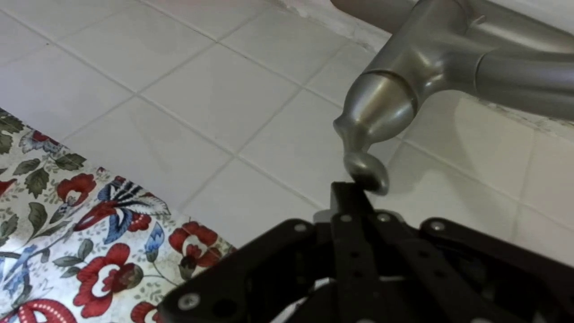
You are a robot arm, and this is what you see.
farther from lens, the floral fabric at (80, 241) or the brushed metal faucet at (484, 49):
The brushed metal faucet.
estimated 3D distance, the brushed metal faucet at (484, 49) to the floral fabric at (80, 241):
24.1 centimeters.
